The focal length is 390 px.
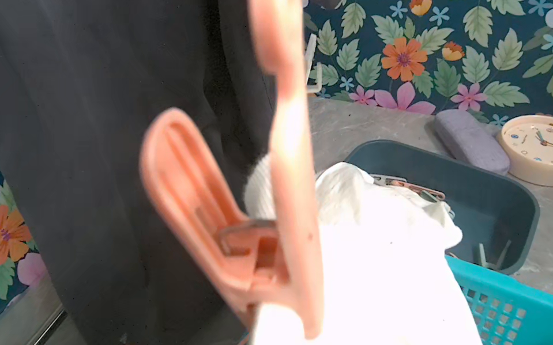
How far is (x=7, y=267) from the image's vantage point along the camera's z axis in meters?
0.531

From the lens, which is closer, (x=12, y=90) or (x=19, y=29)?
(x=19, y=29)

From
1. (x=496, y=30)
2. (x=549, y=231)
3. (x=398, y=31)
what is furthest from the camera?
(x=398, y=31)

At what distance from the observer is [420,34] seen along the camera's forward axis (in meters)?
0.738

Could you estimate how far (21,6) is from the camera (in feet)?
0.992

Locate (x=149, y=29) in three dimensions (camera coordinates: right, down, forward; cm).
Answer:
(-11.8, -12.4, 35.5)

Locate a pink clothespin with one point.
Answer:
[280,180]

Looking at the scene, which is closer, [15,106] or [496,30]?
[15,106]

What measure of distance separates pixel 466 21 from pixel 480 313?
1.687 ft

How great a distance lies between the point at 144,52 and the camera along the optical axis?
14.34 inches

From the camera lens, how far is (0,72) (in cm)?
33.3

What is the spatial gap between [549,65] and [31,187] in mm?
801

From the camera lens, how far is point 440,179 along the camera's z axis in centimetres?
58.6

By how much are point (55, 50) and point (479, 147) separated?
0.585 meters

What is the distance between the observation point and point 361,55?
32.01 inches

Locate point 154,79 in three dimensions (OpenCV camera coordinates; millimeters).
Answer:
(-120, -86, 381)

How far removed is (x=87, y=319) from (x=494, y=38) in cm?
75.2

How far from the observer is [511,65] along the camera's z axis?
70.1cm
